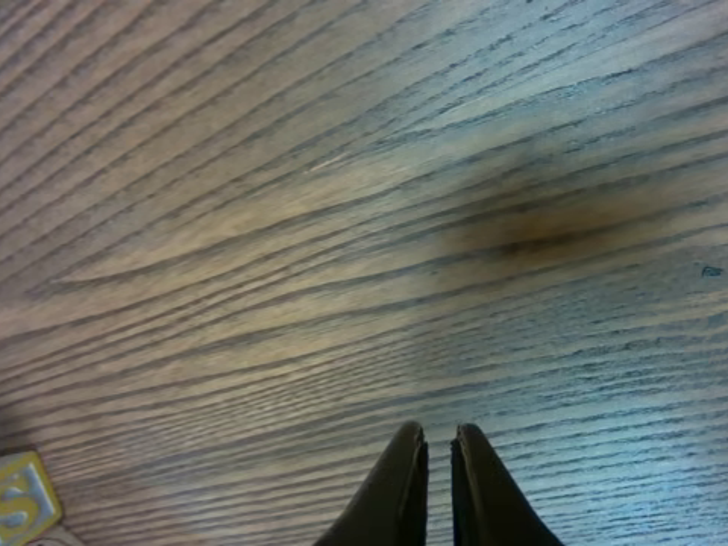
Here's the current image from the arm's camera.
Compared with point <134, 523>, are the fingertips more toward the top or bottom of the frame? Top
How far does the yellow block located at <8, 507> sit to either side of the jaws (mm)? Left 159 mm
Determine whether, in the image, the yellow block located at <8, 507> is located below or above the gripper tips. Below
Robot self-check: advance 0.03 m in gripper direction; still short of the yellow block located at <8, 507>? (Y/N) Y
